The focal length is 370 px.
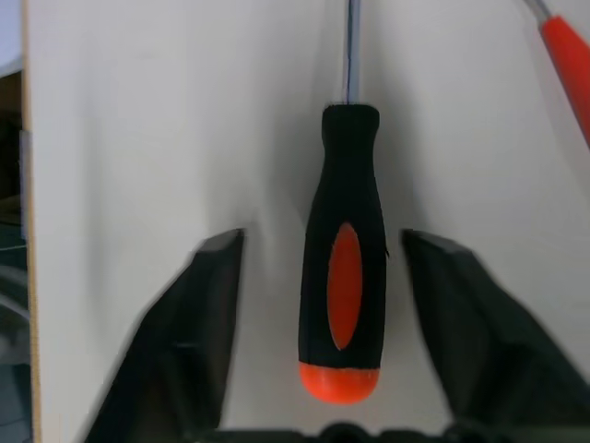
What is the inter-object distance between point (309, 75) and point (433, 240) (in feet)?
0.22

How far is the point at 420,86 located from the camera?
115 millimetres

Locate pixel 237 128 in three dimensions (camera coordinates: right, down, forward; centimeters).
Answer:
(-1.9, -3.1, 12.0)

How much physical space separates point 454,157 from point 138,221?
102mm

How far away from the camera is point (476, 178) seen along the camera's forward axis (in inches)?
4.25

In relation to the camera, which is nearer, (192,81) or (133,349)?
(133,349)

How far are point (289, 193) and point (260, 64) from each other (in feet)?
0.15

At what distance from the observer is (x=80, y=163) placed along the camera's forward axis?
12.6 cm

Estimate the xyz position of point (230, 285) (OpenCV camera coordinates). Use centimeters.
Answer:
(-1.7, 1.6, 9.6)

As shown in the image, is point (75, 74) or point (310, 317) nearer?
point (310, 317)

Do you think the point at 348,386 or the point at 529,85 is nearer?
the point at 348,386

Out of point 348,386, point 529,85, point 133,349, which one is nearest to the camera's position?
point 133,349

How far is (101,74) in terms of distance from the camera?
13.0 cm

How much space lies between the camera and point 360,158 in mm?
101

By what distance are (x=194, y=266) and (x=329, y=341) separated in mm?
38

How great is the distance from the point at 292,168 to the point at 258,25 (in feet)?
0.18

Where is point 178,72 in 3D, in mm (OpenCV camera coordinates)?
(-40, -53, 127)

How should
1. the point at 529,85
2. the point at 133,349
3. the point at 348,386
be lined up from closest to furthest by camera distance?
1. the point at 133,349
2. the point at 348,386
3. the point at 529,85

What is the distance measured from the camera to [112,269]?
0.382 feet

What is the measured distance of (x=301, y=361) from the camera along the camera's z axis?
0.09 metres

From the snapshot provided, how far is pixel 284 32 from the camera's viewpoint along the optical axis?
124 mm

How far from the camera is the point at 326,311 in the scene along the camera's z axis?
0.306 feet

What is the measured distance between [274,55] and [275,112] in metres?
0.02
